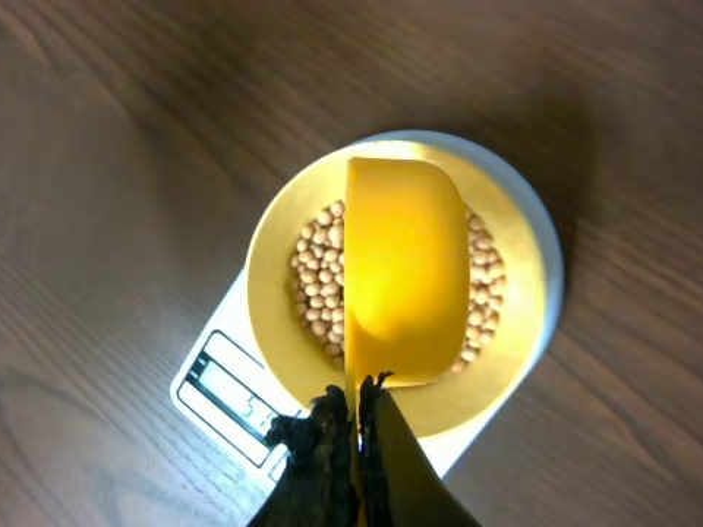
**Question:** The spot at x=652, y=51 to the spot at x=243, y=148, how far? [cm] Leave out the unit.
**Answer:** 22.4

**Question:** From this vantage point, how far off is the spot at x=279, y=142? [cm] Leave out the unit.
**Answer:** 28.1

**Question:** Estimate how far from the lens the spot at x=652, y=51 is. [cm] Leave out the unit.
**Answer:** 24.0

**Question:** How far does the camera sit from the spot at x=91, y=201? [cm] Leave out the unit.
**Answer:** 30.9

